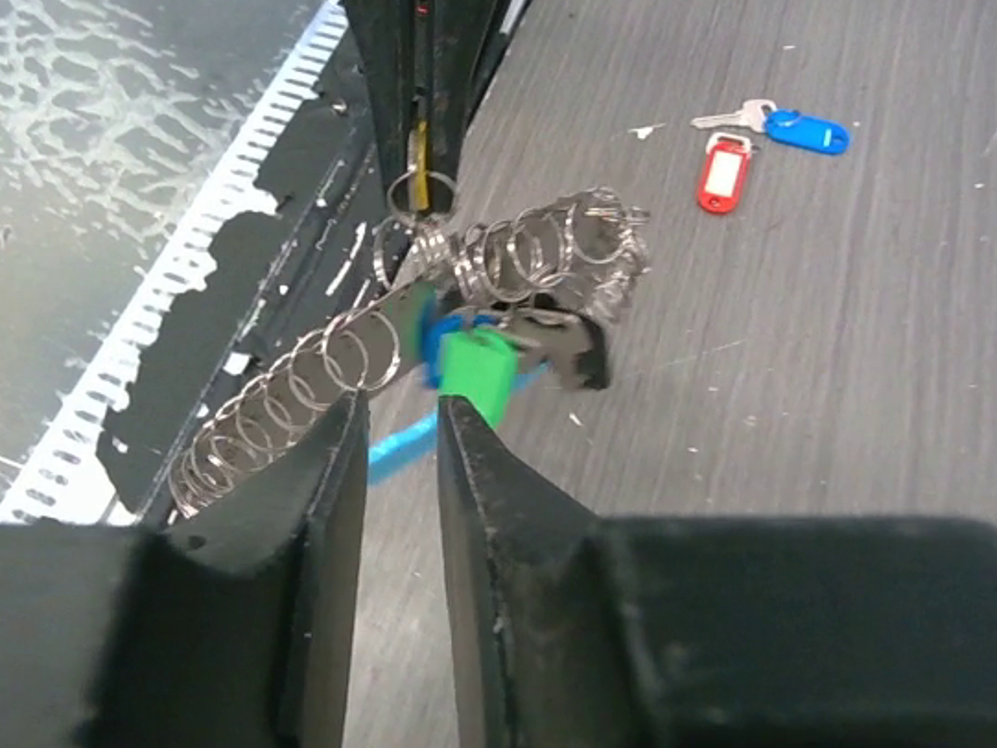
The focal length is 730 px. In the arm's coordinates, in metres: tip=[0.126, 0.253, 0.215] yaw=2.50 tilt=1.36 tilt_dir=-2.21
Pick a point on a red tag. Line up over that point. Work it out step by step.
Red tag: pixel (727, 163)
Spot straight below the gripper: (407, 570)
Error right in the picture ≈ 0.185 m
Error up in the picture ≈ 0.222 m
Picture right, in the arm's axes = (cos(yaw), sin(yaw)) = (cos(2.50), sin(2.50)) = (-0.801, 0.598)
Picture up, in the arm's axes = (-sin(yaw), cos(yaw)) = (-0.598, -0.801)
Move = error right * picture right + error up * picture up = 0.185 * (-0.801, 0.598) + 0.222 * (-0.598, -0.801) = (-0.281, -0.067) m
Goal = tip + move = (0.126, 0.253) + (-0.281, -0.067) = (-0.155, 0.186) m
Length of the move = sqrt((-0.281)^2 + (-0.067)^2) = 0.289 m
Lined up before moving (within 0.02 m)? 0.289 >= 0.02, so no
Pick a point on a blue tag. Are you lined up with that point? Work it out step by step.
Blue tag: pixel (793, 129)
Spot straight below the gripper: (407, 570)
Error right in the picture ≈ 0.229 m
Error up in the picture ≈ 0.248 m
Picture right, in the arm's axes = (cos(yaw), sin(yaw)) = (cos(2.50), sin(2.50)) = (-0.801, 0.598)
Picture up, in the arm's axes = (-sin(yaw), cos(yaw)) = (-0.598, -0.801)
Move = error right * picture right + error up * picture up = 0.229 * (-0.801, 0.598) + 0.248 * (-0.598, -0.801) = (-0.332, -0.062) m
Goal = tip + move = (0.126, 0.253) + (-0.332, -0.062) = (-0.206, 0.191) m
Length of the move = sqrt((-0.332)^2 + (-0.062)^2) = 0.338 m
Lined up (within 0.02 m)? 0.338 >= 0.02, so no
